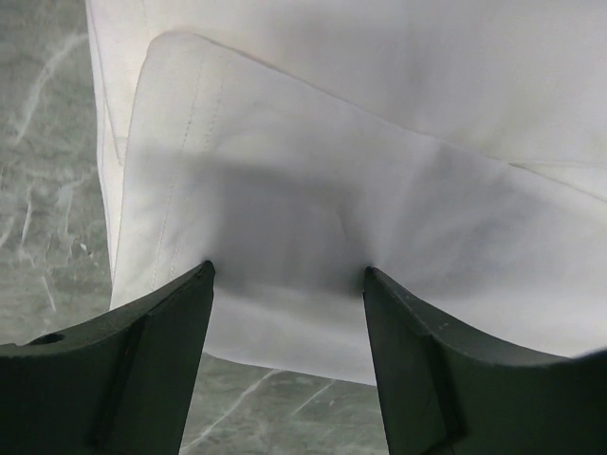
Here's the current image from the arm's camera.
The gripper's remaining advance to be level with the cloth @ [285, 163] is 17 millimeters.
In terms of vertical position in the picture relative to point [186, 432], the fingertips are further up.
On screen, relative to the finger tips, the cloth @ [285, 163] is higher.
